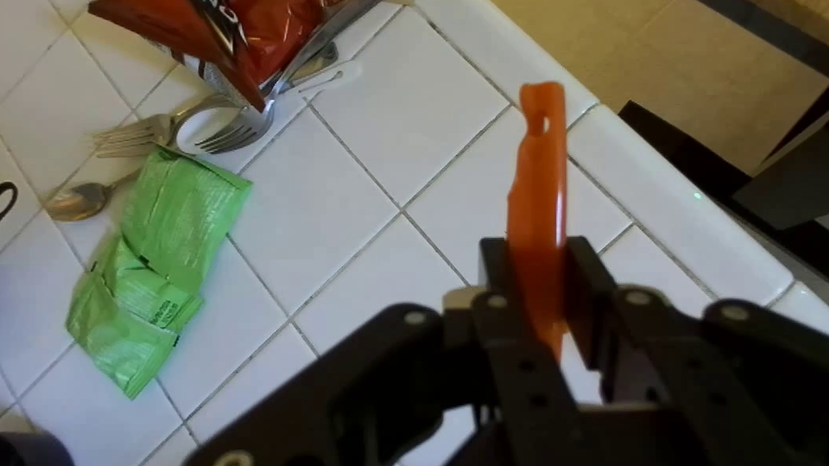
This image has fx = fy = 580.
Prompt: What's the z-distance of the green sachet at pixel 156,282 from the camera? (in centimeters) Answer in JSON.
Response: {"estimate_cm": 43.1}

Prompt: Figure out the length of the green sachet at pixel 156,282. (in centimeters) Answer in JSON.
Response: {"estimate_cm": 17.2}

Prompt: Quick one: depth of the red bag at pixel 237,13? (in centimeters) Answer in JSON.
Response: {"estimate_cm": 42.6}

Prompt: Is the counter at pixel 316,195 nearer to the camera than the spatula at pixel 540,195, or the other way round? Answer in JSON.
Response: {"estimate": "spatula"}

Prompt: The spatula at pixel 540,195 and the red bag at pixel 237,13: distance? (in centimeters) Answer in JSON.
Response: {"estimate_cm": 34.8}

